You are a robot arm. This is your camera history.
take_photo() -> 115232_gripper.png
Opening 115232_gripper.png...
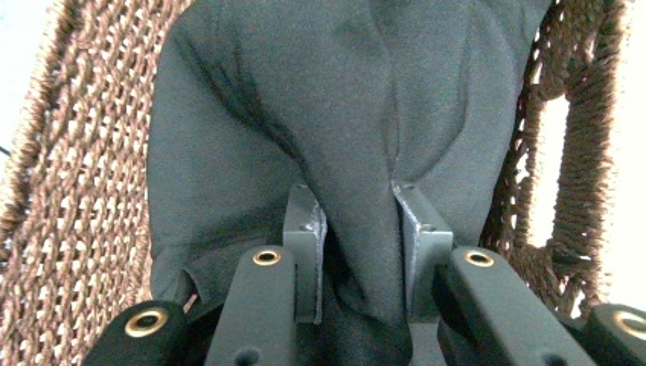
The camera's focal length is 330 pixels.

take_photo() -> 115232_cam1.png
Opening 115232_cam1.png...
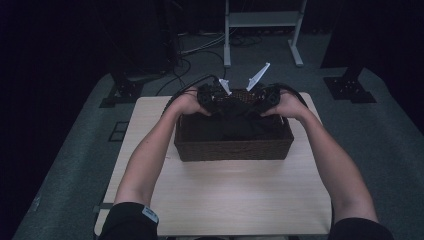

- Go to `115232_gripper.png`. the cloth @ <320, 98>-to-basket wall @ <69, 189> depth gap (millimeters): 108
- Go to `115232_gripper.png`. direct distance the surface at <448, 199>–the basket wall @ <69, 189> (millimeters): 202
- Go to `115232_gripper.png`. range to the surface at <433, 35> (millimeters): 93
